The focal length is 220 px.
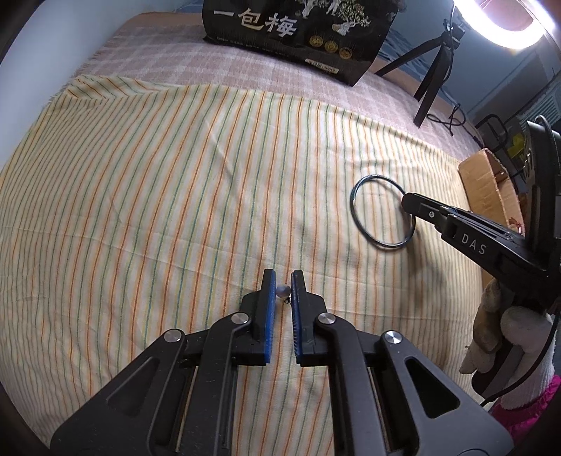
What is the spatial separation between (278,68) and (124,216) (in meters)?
0.23

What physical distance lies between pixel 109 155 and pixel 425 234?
0.969 ft

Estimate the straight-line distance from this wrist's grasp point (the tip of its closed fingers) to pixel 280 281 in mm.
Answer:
6

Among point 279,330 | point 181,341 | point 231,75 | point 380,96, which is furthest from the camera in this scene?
point 380,96

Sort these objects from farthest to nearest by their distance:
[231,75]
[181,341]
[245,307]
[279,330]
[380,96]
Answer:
[380,96], [231,75], [279,330], [245,307], [181,341]

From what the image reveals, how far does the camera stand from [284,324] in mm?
125

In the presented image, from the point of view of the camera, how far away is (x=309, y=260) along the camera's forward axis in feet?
0.48

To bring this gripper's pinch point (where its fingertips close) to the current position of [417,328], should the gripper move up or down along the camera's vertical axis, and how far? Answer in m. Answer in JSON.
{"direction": "down", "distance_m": 0.061}

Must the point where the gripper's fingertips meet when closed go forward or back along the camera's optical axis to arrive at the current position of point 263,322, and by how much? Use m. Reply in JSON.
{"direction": "back", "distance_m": 0.054}

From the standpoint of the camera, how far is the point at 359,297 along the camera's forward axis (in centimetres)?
14.6

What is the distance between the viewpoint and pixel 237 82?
0.19m

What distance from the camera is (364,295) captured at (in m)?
0.15

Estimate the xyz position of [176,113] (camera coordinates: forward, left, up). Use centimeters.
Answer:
(15.3, 8.9, 9.2)

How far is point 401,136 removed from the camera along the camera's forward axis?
0.23 meters

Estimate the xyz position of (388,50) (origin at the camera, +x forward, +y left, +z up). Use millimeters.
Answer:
(478, -353, 565)

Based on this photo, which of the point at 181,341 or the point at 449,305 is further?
the point at 449,305

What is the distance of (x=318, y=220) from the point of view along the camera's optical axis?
15.7cm

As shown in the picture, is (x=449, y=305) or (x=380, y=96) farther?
(x=380, y=96)

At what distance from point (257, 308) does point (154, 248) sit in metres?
0.08

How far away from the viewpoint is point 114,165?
124 mm

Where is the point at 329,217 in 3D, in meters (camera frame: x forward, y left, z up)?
(0.161, -0.036, 0.003)

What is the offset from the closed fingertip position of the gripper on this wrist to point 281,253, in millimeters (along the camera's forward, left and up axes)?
(11, -1, 14)

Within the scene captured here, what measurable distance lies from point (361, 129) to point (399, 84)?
0.811 feet

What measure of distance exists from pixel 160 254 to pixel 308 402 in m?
0.14

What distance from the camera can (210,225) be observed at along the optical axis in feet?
0.44

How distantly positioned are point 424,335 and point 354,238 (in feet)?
0.40
